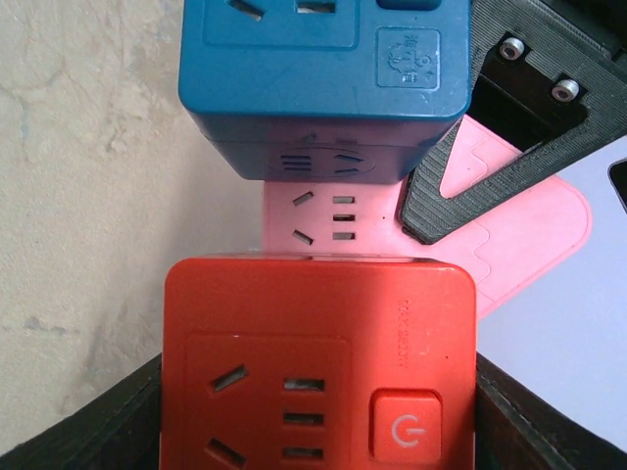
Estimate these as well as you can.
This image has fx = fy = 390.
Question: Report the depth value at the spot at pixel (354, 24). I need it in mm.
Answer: 71 millimetres.

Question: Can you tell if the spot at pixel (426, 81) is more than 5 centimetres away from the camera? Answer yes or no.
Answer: Yes.

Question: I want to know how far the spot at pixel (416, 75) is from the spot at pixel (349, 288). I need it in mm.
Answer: 41 millimetres.

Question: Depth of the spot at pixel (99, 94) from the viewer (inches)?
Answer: 8.4 inches.

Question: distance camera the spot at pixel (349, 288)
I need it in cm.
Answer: 6.8 centimetres.

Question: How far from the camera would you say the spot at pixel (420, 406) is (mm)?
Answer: 66 millimetres.

